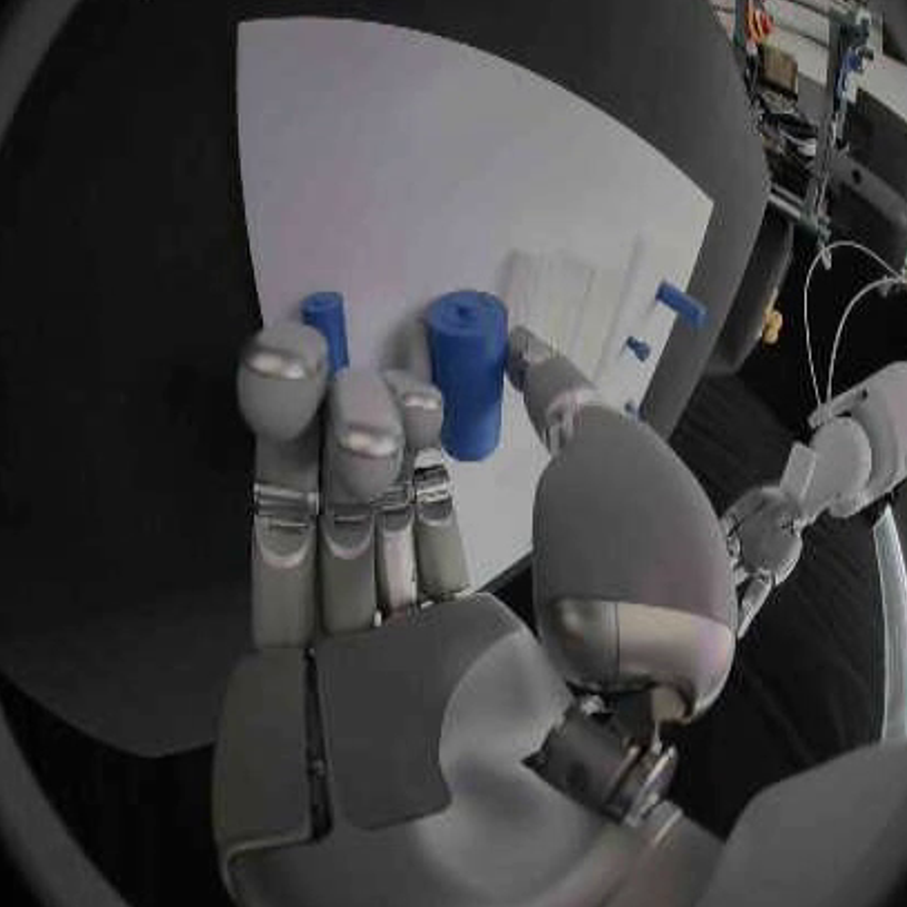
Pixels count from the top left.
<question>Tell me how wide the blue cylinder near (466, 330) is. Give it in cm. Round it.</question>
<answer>3cm</answer>
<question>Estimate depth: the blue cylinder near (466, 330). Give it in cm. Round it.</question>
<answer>11cm</answer>
